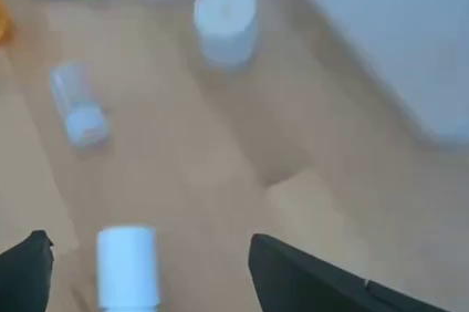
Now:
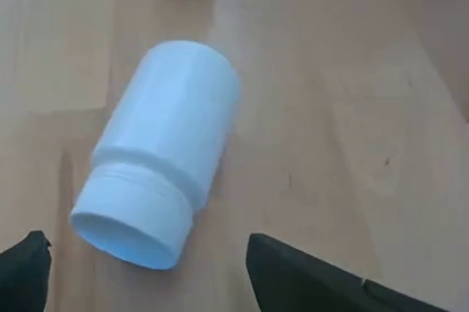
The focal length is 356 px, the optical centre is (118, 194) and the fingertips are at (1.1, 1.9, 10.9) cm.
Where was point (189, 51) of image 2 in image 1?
[126, 235]
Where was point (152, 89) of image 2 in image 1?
[117, 264]
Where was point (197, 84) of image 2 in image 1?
[138, 255]
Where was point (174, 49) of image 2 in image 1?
[117, 235]
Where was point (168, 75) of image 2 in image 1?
[122, 254]
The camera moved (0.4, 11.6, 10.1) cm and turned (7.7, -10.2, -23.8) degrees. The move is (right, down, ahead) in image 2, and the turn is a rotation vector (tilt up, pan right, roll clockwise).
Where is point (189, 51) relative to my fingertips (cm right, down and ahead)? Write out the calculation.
Match in image 1: (126, 235)
Lens distortion: small
Corrected for the turn = (126, 235) rotated by (-7.7, 10.2, 23.8) degrees = (161, 297)
Disparity in y = 297 - 51 = 246 px
Pixels from centre = 297 - 194 = 103 px
Depth = (focal length * move down - pixels from centre * move ahead) / disparity = (356 * 11.6 - 103 * 10.1) / 246 = (4129.6 - 1040.3) / 246 = 3089.3 / 246 = 12.6 cm
Right of the camera = (x - centre x) * depth / focal length = (189 - 118) * 12.6 / 356 = 2.5 cm
Down from the camera = (y - centre y) * depth / focal length = (51 - 194) * 12.6 / 356 = -5.1 cm
From the fingertips = (right, down, depth) - fingertips = (2.5, -5.1, 12.6) - (1.1, 1.9, 10.9) = (1.4, -7.0, 1.7) cm
If I closed now, would that point be between the fingertips? no
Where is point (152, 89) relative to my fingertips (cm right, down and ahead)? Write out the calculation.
Match in image 1: (117, 264)
Lens distortion: small
Corrected for the turn = (117, 264) rotated by (-7.7, 10.2, 23.8) degrees = (141, 321)
Disparity in y = 321 - 89 = 232 px
Pixels from centre = 321 - 194 = 127 px
Depth = (focal length * move down - pixels from centre * move ahead) / disparity = (356 * 11.6 - 127 * 10.1) / 232 = (4129.6 - 1282.7) / 232 = 2846.9 / 232 = 12.3 cm
Right of the camera = (x - centre x) * depth / focal length = (152 - 118) * 12.3 / 356 = 1.2 cm
Down from the camera = (y - centre y) * depth / focal length = (89 - 194) * 12.3 / 356 = -3.6 cm
From the fingertips = (right, down, depth) - fingertips = (1.2, -3.6, 12.3) - (1.1, 1.9, 10.9) = (0.1, -5.5, 1.4) cm
If I closed now, would that point be between the fingertips? no
